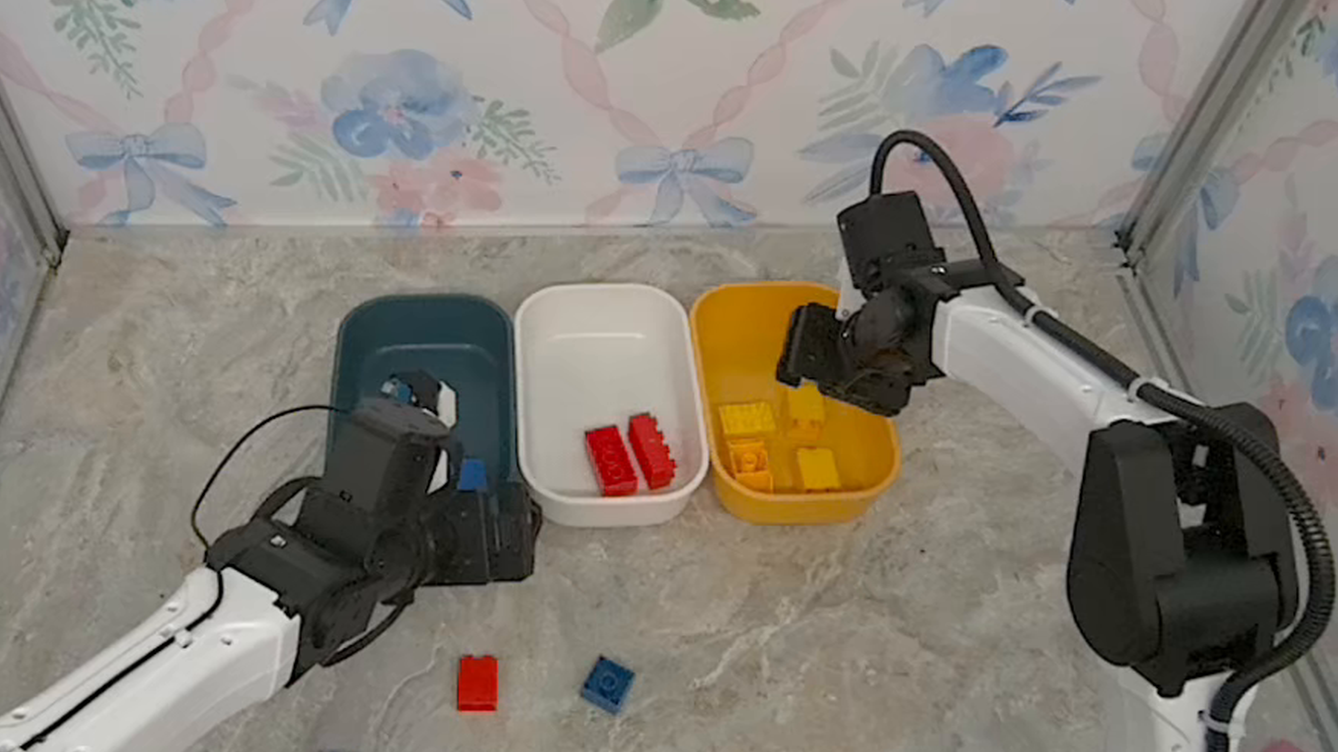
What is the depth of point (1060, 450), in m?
0.64
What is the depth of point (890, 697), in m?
0.91
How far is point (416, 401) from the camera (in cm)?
77.5
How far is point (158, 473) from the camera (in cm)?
104.4
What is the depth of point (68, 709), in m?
0.49
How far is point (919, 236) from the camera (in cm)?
83.8
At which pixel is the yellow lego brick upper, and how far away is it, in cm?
(746, 425), 105.4 cm
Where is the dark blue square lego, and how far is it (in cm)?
(607, 682), 89.9 cm
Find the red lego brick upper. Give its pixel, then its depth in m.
(617, 477), 1.023 m
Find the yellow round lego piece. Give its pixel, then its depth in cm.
(746, 456), 100.6 cm
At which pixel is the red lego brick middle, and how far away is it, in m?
(659, 465), 1.024 m
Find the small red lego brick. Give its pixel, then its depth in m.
(479, 677), 0.915 m
